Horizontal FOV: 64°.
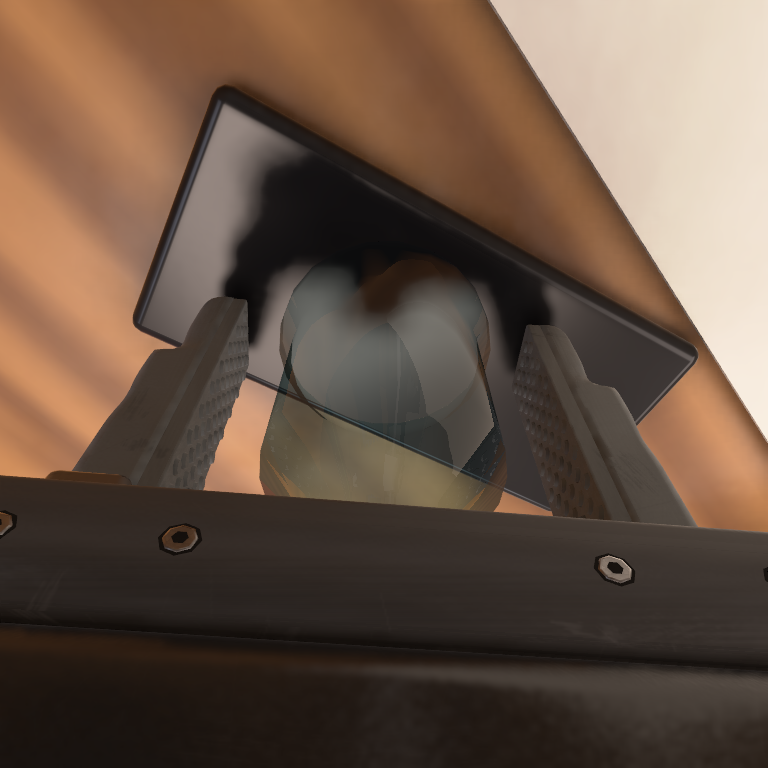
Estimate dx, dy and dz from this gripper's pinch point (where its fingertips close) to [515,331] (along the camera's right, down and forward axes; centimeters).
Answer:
(3.5, -0.4, 0.3)

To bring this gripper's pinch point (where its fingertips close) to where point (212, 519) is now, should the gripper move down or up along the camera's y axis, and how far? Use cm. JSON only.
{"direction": "down", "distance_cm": 2.6}

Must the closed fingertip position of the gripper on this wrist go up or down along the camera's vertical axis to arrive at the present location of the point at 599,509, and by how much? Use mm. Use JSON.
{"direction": "down", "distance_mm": 31}

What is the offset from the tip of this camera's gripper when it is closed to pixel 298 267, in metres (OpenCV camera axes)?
(-0.022, -0.019, -0.006)

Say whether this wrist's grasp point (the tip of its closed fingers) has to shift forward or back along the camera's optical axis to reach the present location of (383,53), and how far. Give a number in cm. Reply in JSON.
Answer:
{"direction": "back", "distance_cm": 2.5}

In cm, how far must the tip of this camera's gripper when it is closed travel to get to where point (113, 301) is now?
7.7

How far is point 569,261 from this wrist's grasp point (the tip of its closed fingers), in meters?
0.054

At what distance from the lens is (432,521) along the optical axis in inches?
3.00

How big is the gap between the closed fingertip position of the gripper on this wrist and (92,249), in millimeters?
82

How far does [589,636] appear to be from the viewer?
64mm

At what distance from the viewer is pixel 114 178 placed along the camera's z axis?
154mm

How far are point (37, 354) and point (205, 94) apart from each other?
0.301 feet

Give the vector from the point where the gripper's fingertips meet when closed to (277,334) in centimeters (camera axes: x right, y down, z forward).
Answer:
(-2.9, -0.3, 0.4)

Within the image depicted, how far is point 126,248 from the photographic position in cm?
16.3

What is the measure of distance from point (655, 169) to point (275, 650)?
13.7 centimetres

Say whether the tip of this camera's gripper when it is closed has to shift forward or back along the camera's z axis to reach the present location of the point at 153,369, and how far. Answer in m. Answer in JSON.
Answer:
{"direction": "back", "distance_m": 0.041}

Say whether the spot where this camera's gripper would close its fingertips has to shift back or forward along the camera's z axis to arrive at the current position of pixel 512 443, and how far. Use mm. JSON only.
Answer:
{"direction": "forward", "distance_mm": 23}

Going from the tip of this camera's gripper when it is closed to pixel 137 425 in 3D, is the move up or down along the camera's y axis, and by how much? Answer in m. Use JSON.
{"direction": "down", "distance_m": 0.018}

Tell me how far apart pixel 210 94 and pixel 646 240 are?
0.111 m

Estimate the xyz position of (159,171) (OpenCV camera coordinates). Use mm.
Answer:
(-56, -53, 153)
